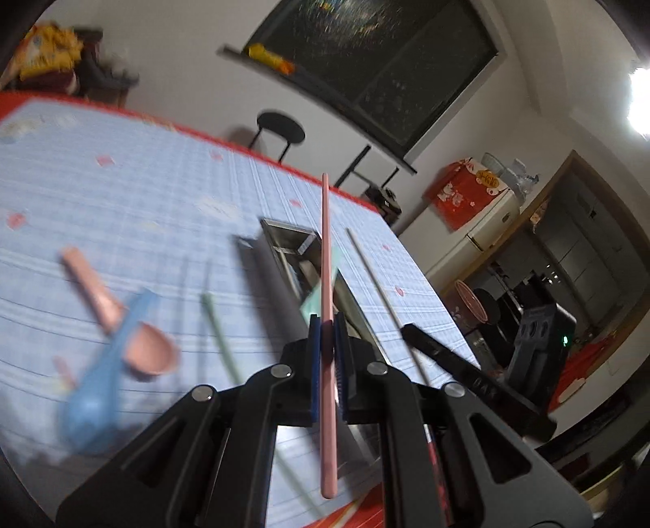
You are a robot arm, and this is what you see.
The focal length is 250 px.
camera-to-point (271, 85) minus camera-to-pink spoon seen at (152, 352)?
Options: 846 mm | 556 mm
846 mm
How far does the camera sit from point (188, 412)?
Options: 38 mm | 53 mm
53 mm
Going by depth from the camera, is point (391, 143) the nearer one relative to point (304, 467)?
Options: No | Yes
No
